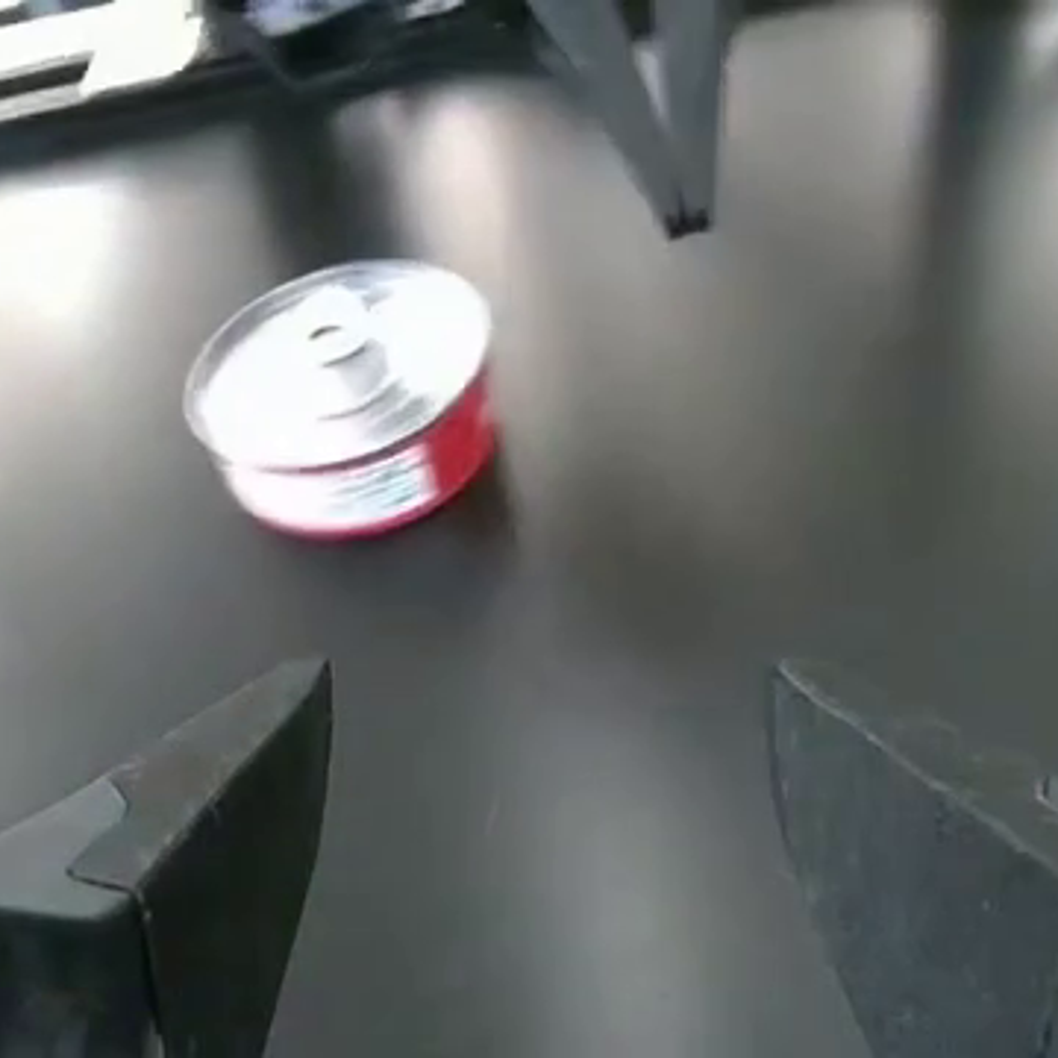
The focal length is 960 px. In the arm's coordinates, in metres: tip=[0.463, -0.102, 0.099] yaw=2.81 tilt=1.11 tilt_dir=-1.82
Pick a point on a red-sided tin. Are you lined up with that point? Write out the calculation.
Red-sided tin: at (348, 398)
Spot straight below the gripper: (618, 988)
Gap right in the picture ~ -0.052 m
Gap up in the picture ~ 0.135 m
Picture right, in the arm's axes = (cos(yaw), sin(yaw)) = (cos(2.81), sin(2.81)) = (-0.946, 0.326)
Picture up, in the arm's axes = (-sin(yaw), cos(yaw)) = (-0.326, -0.946)
Move = gap right * picture right + gap up * picture up = -0.052 * (-0.946, 0.326) + 0.135 * (-0.326, -0.946) = (0.005, -0.145) m
Goal = tip + move = (0.463, -0.102) + (0.005, -0.145) = (0.468, -0.247) m
Length of the move = sqrt(0.005**2 + (-0.145)**2) = 0.145 m
Lined up (within 0.02 m)? 0.145 >= 0.02, so no
